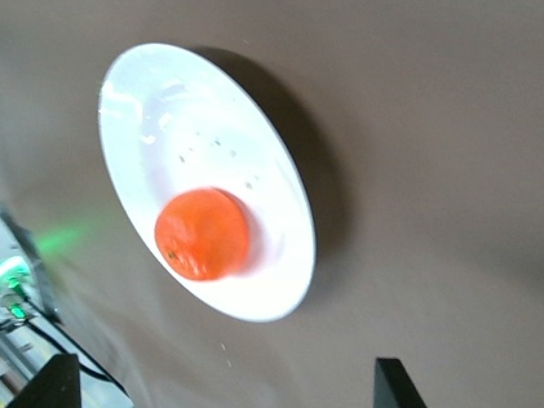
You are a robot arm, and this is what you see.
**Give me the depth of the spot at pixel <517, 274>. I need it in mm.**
About 262 mm.

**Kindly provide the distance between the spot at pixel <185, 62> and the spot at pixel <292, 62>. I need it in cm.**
About 7.0 cm.

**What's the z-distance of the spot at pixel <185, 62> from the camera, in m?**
About 0.315 m.

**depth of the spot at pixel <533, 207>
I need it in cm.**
About 24.0 cm.

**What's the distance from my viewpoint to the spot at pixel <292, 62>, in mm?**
About 295 mm.

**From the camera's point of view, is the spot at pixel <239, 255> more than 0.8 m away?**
No.

